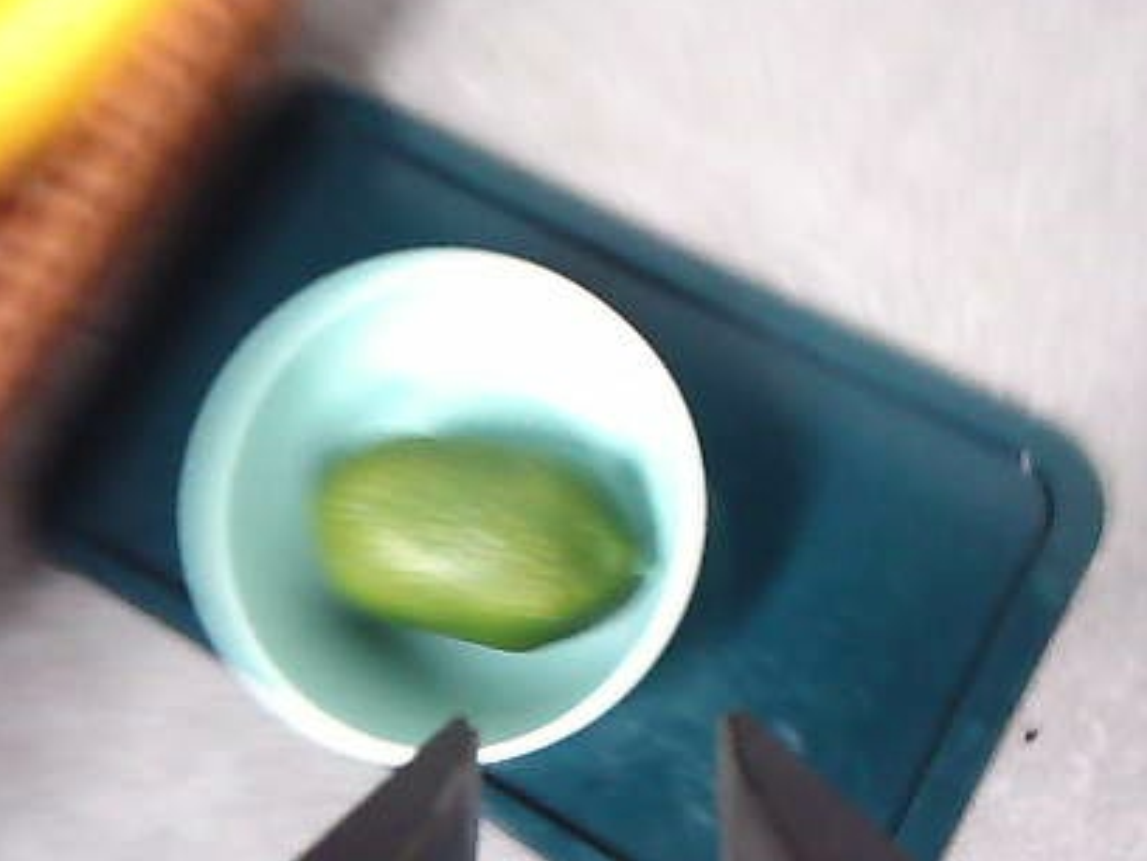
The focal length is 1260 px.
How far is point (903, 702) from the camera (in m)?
0.320
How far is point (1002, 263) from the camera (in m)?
0.344
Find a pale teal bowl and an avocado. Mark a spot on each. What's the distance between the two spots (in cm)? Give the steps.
Pale teal bowl: pixel (234, 488), depth ≈ 30.5 cm
Avocado: pixel (484, 538), depth ≈ 29.2 cm
Gap across the image ≈ 6.2 cm
Depth gap = 30.5 - 29.2 = 1.3 cm
Straight-line distance = √(gap across the image² + depth gap²) = √(6.2² + 1.3²) = 6.3 cm
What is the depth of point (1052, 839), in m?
0.313
